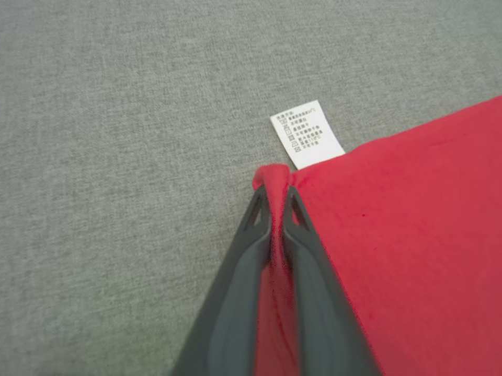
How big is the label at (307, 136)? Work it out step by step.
True size ~ 3.0 cm
Edge pixels: (292, 108), (320, 161)
Apparent size = sqrt((320 - 292)**2 + (161 - 108)**2) = 60 px
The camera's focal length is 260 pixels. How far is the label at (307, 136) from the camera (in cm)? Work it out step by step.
Depth = focal length * true size / apparent size = 260 * 3.0 / 60 = 13.0 cm
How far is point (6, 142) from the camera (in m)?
0.111
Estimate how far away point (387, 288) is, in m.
0.106
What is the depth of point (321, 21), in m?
0.157
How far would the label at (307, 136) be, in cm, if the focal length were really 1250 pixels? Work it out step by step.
Depth = focal length * true size / apparent size = 1250 * 3.0 / 60 = 62.5 cm
